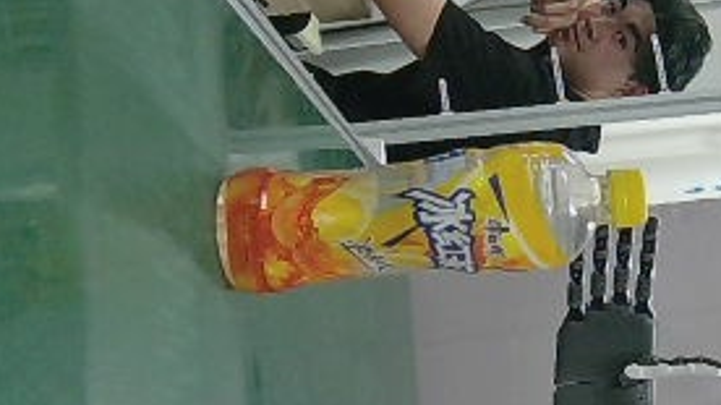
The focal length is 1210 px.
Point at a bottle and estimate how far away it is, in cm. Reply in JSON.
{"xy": [518, 207], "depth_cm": 62.0}
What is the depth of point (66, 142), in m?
0.417
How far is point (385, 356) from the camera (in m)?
1.200
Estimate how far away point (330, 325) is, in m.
0.922
